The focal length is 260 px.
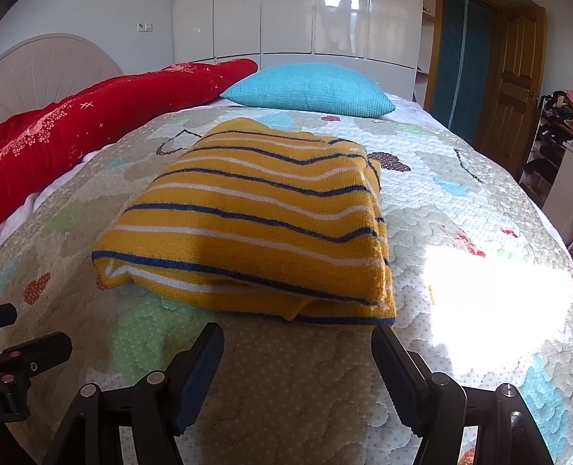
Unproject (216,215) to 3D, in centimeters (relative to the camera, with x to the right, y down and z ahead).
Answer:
(-4.2, -1.1, 15.0)

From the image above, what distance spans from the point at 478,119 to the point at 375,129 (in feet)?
10.22

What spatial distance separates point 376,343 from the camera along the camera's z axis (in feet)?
0.32

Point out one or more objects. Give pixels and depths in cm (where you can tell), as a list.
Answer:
- long red pillow (74, 139)
- quilted bed cover (302, 408): 11.1 cm
- turquoise pillow (309, 90): 56.5 cm
- wooden door (517, 81)

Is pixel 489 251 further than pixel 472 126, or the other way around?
pixel 472 126

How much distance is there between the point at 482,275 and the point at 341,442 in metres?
0.19

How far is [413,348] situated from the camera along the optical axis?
0.14m

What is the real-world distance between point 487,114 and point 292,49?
2.31 metres

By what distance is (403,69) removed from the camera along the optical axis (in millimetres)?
1633

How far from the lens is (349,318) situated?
0.14 meters

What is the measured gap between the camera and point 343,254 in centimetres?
12.7

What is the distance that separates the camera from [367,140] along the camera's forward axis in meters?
0.44

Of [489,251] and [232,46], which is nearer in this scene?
[489,251]

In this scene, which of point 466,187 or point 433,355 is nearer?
point 433,355

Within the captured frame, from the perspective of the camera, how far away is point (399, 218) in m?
0.24

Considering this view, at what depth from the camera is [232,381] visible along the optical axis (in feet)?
0.40

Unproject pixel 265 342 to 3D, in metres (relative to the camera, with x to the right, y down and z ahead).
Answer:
(-0.013, 0.065, 0.141)

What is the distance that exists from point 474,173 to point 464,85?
3.06 m
